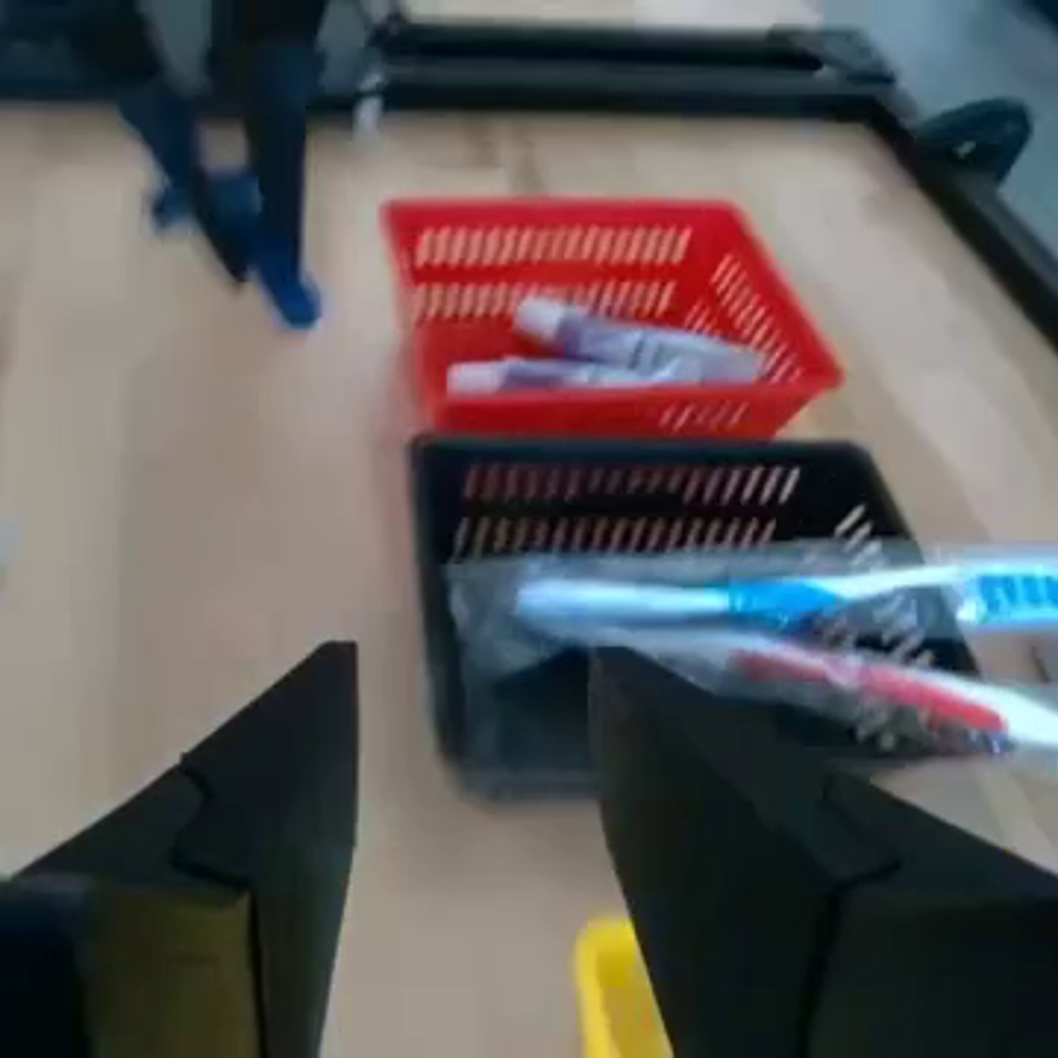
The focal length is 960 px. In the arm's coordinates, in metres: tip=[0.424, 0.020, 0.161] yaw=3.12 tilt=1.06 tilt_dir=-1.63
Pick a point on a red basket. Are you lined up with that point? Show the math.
Red basket: at (656, 263)
Where the gripper would land if it went straight down: (385, 1036)
Gap right in the picture ≈ 0.112 m
Gap up in the picture ≈ 0.293 m
Picture right, in the arm's axes = (cos(yaw), sin(yaw)) = (cos(3.12), sin(3.12)) = (-1.000, 0.022)
Picture up, in the arm's axes = (-sin(yaw), cos(yaw)) = (-0.022, -1.000)
Move = gap right * picture right + gap up * picture up = 0.112 * (-1.000, 0.022) + 0.293 * (-0.022, -1.000) = (-0.118, -0.291) m
Goal = tip + move = (0.424, 0.020) + (-0.118, -0.291) = (0.306, -0.271) m
Distance to move = sqrt((-0.118)^2 + (-0.291)^2) = 0.314 m
Lined up (within 0.02 m)? 0.314 >= 0.02, so no
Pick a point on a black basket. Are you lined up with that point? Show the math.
Black basket: at (512, 498)
Where the gripper would land if it went straight down: (385, 1036)
Gap right in the picture ≈ 0.039 m
Gap up in the picture ≈ 0.154 m
Picture right, in the arm's axes = (cos(yaw), sin(yaw)) = (cos(3.12), sin(3.12)) = (-1.000, 0.022)
Picture up, in the arm's axes = (-sin(yaw), cos(yaw)) = (-0.022, -1.000)
Move = gap right * picture right + gap up * picture up = 0.039 * (-1.000, 0.022) + 0.154 * (-0.022, -1.000) = (-0.042, -0.153) m
Goal = tip + move = (0.424, 0.020) + (-0.042, -0.153) = (0.382, -0.133) m
Distance to move = sqrt((-0.042)^2 + (-0.153)^2) = 0.159 m
Lined up (within 0.02 m)? 0.159 >= 0.02, so no
